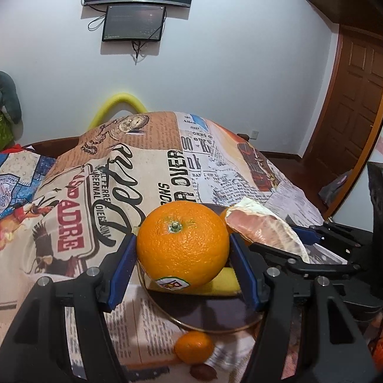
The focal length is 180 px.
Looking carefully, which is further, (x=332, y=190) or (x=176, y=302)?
(x=332, y=190)

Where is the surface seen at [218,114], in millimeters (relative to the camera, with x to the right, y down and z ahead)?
(240, -666, 1461)

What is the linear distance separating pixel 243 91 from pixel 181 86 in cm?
55.9

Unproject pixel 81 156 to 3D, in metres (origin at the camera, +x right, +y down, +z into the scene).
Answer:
(-0.305, -0.096, 0.431)

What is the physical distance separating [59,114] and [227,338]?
1545 millimetres

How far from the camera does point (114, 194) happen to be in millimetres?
305

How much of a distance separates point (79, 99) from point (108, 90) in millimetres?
236

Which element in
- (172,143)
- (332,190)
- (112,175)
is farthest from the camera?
(332,190)

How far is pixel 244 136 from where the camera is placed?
91.0 cm

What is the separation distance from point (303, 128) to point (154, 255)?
7.815ft

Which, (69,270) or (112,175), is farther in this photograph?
(112,175)

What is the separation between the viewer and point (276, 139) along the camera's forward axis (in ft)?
6.061

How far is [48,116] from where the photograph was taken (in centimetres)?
98.3

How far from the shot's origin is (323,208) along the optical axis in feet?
4.584

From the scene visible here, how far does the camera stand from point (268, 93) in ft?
4.697

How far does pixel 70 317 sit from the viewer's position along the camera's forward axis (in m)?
0.120

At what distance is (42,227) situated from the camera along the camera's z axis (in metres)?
0.191
